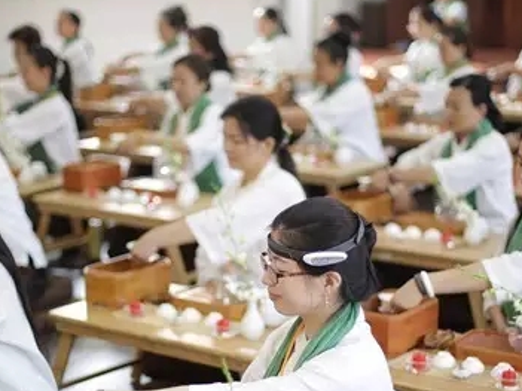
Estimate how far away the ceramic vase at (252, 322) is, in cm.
433.2
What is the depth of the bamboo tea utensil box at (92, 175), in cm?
648.4
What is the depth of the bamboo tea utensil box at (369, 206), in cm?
584.8
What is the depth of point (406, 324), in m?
4.125
